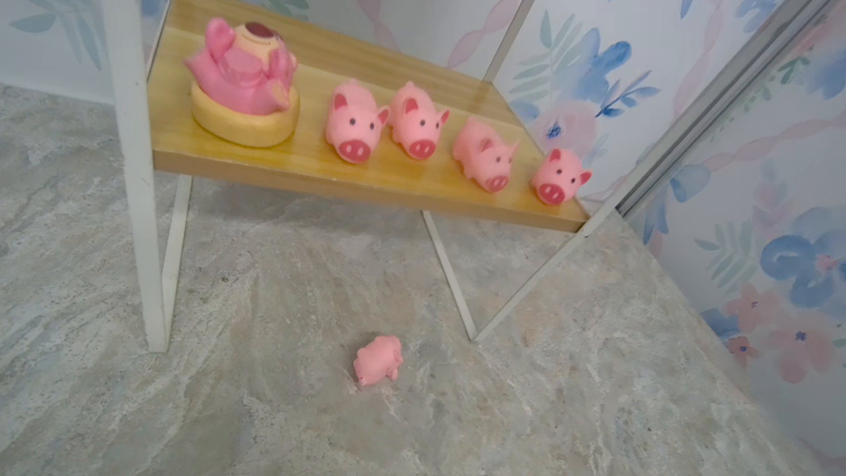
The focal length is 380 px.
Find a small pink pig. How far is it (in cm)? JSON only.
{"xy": [356, 120], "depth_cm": 20.3}
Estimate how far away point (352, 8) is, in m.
0.435
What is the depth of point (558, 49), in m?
0.533
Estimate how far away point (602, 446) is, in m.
0.372
